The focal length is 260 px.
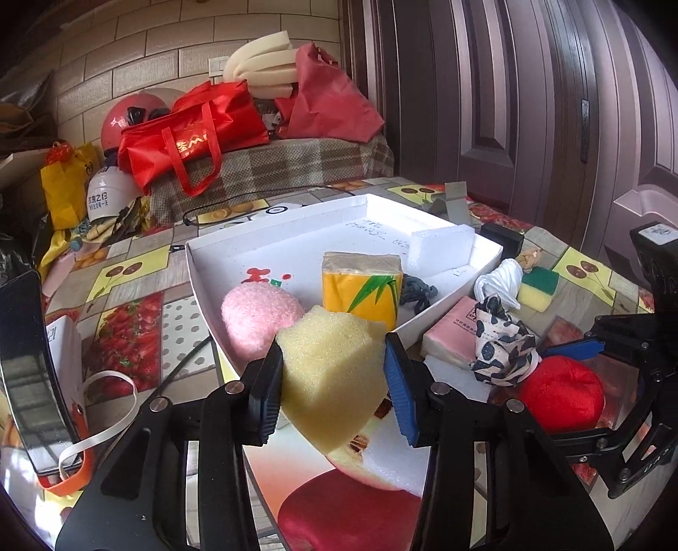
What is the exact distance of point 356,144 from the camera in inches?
26.67

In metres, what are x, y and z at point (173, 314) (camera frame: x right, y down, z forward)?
(-0.173, 0.040, 0.239)

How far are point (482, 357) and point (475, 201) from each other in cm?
79.0

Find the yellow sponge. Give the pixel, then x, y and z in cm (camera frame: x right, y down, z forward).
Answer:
(334,368), at (0.0, 3.2, 8.8)

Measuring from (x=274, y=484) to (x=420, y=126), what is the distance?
37.63 inches

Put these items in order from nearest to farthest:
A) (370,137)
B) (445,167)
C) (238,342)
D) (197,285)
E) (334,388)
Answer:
(334,388)
(238,342)
(197,285)
(370,137)
(445,167)

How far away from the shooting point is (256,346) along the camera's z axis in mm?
155

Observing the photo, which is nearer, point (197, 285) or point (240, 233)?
point (197, 285)

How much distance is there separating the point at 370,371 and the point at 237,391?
2.02 inches

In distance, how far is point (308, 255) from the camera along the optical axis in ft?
1.060

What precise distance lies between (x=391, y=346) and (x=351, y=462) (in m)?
0.083

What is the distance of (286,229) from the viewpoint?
1.194ft

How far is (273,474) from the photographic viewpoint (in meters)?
0.116

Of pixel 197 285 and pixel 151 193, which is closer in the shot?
pixel 197 285

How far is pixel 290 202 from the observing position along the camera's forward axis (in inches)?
21.22

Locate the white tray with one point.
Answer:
(203, 292)

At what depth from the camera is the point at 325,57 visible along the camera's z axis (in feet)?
2.129

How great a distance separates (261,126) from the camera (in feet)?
2.017

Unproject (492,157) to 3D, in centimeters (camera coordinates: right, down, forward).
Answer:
(48.7, -37.2, 64.0)
